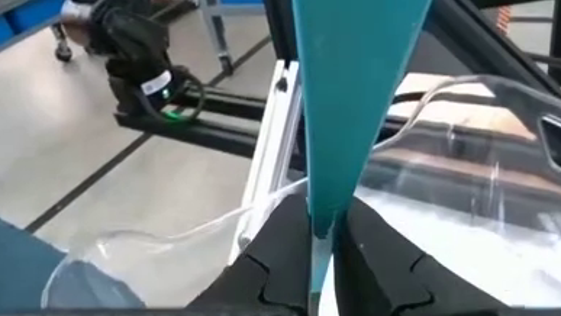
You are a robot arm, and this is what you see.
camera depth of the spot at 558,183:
10 inches
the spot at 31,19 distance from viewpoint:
93 inches
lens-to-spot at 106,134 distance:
87 inches
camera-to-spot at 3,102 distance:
109 inches
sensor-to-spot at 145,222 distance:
65 inches
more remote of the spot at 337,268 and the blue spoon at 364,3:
the spot at 337,268
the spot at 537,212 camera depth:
12 inches
